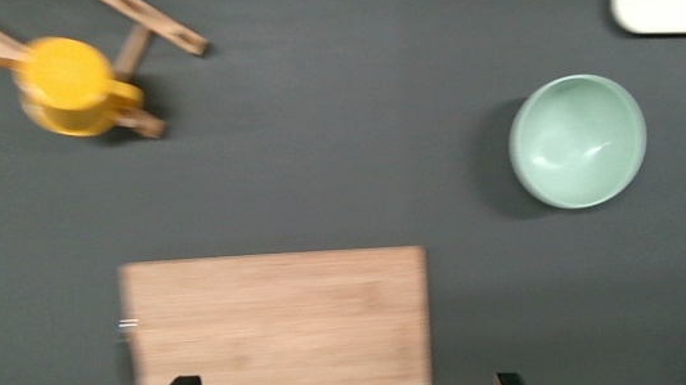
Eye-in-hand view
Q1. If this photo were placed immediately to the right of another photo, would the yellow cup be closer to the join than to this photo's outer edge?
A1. Yes.

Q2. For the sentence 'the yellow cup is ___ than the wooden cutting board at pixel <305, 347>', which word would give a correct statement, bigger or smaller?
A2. Smaller.

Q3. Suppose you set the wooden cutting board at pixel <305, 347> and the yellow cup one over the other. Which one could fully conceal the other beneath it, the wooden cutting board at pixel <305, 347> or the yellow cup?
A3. The wooden cutting board.

